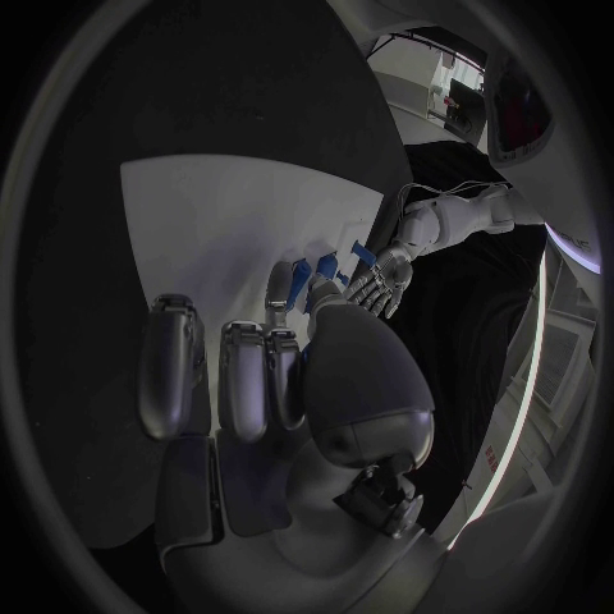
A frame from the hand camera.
Q: Ranking the spot at pixel (172,271) and the spot at pixel (270,237) by distance from the camera, which comes out farther?
A: The spot at pixel (270,237)
Q: What's the distance from my viewpoint to the spot at pixel (311,164)?
A: 12.1 centimetres
Q: in the picture how much farther away the spot at pixel (346,211) is than the spot at pixel (237,218)
A: 11.1 centimetres
Q: Give the 3D distance separating the spot at pixel (270,237) and the spot at pixel (218,317).
A: 6.4 centimetres
Q: how far away is the spot at pixel (218,317) from the camera in this shot
A: 12.2 centimetres
Q: Checking: how far is the spot at pixel (221,267) from my camera right now?
A: 10.5 centimetres
Q: how far apart the spot at pixel (311,164) and the spot at pixel (172,271)
A: 11.8 centimetres
